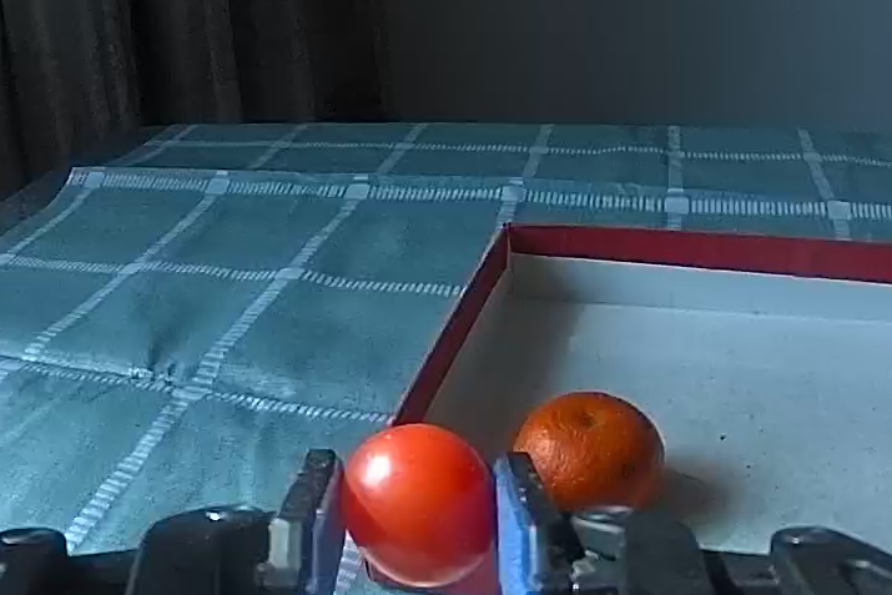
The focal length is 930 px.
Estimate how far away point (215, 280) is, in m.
0.443
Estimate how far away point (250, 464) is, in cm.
31.1
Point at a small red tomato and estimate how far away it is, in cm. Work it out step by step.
Position in the image: (416, 480)
Endpoints: (415, 423), (424, 586)
Size in pixels = sqrt((424 - 415)^2 + (586 - 423)^2) = 163 px
Physical size: about 2.5 cm
Distance = focal length * physical size / size in pixels = 930 * 2.5 / 163 = 14.3 cm
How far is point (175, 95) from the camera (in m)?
1.007
